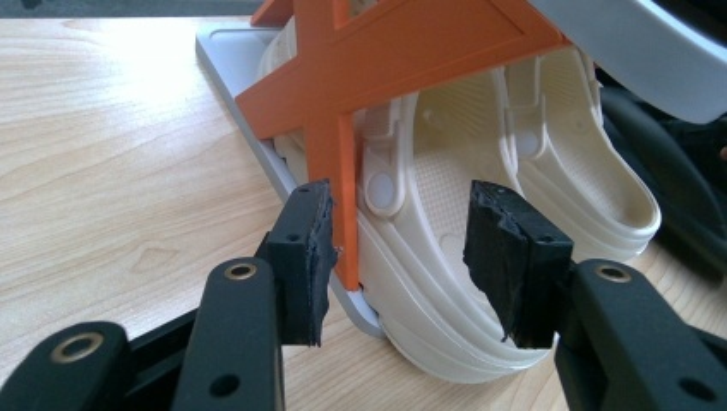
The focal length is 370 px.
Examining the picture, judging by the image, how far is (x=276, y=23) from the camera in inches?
11.88

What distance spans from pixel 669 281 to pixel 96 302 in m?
0.41

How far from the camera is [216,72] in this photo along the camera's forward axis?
0.25 m

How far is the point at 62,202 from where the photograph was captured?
0.18 meters

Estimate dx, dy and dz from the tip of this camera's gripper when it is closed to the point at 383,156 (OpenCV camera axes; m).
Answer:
(-0.001, -0.024, 0.053)

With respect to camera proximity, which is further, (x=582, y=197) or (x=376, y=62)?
(x=582, y=197)

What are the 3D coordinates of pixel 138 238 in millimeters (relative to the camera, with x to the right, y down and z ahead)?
(-111, 16, 182)

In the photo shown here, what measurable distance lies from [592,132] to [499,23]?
220 millimetres

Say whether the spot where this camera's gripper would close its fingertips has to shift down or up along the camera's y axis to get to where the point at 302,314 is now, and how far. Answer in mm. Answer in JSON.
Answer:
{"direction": "down", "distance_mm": 21}

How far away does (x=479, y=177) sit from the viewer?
215 millimetres

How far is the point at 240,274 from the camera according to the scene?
0.07m

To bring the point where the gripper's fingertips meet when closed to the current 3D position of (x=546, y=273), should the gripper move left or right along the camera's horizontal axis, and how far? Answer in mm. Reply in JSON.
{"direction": "right", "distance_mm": 27}

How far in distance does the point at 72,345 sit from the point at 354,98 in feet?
0.38

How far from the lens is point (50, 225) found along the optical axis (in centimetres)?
17.1

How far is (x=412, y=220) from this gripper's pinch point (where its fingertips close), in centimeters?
5.2

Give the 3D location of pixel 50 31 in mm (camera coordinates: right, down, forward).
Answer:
(-199, -111, 235)

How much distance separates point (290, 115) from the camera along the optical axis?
0.19 metres

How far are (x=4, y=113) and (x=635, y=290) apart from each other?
276 mm

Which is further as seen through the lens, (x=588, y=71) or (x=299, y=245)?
(x=588, y=71)

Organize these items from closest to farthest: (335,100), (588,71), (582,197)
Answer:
(335,100) < (582,197) < (588,71)

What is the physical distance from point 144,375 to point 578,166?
29.4cm

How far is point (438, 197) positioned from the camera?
210 millimetres

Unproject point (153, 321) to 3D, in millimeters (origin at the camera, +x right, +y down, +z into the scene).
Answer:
(-93, 51, 164)

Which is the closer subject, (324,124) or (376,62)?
(376,62)

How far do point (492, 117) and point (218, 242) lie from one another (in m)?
0.16

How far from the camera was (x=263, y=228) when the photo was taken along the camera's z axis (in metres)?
0.21

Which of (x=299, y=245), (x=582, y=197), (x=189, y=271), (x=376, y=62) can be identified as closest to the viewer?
(x=299, y=245)
